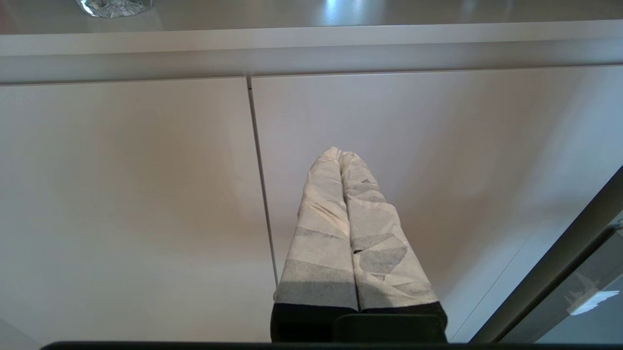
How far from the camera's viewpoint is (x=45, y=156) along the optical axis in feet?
1.133

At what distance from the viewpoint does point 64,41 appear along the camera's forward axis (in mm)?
273

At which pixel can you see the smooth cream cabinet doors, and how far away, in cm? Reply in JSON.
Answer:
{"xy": [121, 195], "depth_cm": 39.4}

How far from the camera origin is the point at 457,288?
2.279 ft

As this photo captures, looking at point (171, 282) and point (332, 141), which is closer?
point (332, 141)

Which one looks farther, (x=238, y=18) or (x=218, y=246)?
(x=218, y=246)

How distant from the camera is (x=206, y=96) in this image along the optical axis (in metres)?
0.323

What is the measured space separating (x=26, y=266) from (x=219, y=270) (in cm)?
27.0

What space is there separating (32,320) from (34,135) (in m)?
0.437

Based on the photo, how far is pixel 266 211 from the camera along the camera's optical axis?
1.467 ft

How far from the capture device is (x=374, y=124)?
1.215 ft

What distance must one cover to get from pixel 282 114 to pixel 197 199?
16.5 cm

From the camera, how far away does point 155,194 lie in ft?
1.316

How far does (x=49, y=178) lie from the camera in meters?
0.364

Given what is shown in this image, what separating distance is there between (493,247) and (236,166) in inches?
19.74

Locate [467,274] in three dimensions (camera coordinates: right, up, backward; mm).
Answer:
(323, -197, -656)

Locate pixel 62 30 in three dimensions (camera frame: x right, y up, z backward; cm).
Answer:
(-21.4, 12.8, -27.4)
